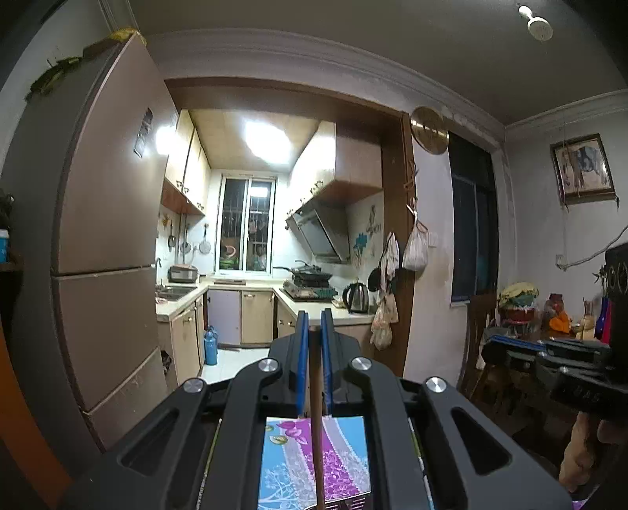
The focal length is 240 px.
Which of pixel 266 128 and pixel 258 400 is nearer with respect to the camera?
pixel 258 400

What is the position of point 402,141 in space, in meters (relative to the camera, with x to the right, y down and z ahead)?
(0.546, -0.735, 1.298)

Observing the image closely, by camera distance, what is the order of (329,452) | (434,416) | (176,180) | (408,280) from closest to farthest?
1. (434,416)
2. (329,452)
3. (408,280)
4. (176,180)

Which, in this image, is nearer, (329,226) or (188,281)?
(329,226)

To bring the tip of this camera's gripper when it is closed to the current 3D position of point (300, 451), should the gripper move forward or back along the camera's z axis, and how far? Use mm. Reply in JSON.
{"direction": "forward", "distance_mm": 291}

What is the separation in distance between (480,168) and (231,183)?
120.30 inches

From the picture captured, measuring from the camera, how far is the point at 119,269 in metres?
0.56

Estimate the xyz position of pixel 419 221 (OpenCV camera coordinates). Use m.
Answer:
(0.604, -0.219, 1.288)

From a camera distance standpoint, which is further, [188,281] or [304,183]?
[188,281]

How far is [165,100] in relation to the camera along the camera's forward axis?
0.65 metres

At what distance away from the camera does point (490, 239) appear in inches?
67.36

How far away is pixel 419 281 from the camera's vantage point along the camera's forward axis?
1302 mm

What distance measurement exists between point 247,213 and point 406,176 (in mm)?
2470

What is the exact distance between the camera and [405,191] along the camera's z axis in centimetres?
131.2

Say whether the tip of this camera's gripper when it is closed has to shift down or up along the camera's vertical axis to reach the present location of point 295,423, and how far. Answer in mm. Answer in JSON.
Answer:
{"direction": "down", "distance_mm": 403}

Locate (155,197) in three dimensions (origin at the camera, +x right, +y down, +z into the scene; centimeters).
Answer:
(-63.1, -24.7, 77.9)

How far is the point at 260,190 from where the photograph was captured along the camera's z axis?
10.821 feet

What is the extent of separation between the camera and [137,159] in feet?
1.91

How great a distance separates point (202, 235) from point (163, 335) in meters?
2.03

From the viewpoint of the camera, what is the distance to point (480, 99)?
1317mm

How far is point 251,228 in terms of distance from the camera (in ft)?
10.81

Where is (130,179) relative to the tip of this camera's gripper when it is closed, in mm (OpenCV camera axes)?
(-581, -288, 431)

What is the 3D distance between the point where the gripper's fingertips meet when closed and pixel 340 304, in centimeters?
168.4

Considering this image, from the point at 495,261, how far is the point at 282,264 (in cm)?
262.0

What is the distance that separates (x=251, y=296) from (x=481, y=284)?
7.821ft

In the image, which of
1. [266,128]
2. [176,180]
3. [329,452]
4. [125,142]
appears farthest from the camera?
[266,128]

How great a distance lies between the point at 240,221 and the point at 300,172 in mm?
1244
